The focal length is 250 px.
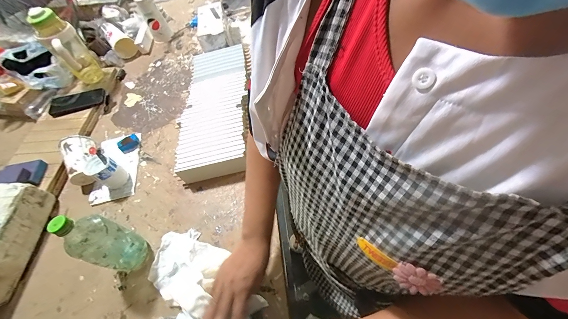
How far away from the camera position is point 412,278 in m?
0.224

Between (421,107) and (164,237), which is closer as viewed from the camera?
(421,107)

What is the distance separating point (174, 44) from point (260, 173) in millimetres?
964

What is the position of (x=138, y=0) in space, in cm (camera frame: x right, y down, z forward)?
(-59.6, -65.5, 102.7)

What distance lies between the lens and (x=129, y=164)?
753 millimetres

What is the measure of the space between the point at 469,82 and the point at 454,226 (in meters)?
0.103

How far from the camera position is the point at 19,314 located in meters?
0.558

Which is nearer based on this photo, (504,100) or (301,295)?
(504,100)

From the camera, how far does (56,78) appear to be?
984mm

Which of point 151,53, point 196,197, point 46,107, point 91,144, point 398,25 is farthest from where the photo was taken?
point 151,53

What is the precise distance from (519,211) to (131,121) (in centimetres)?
99.6

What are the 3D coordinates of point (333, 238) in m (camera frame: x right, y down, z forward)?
(0.060, 0.096, 0.303)

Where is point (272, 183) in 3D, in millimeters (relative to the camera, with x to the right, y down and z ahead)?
(-20, 44, 454)

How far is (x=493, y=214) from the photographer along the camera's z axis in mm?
166

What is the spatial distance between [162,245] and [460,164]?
599mm

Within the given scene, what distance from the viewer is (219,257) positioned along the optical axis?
53.2 cm

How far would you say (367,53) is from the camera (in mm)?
181

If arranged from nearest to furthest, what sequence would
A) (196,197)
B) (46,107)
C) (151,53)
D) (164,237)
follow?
(164,237)
(196,197)
(46,107)
(151,53)

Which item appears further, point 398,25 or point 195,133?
point 195,133

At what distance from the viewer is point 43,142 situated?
2.742 feet

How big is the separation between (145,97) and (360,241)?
38.05 inches

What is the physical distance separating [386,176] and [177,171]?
54.9 cm

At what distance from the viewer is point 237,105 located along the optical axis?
71.6 cm
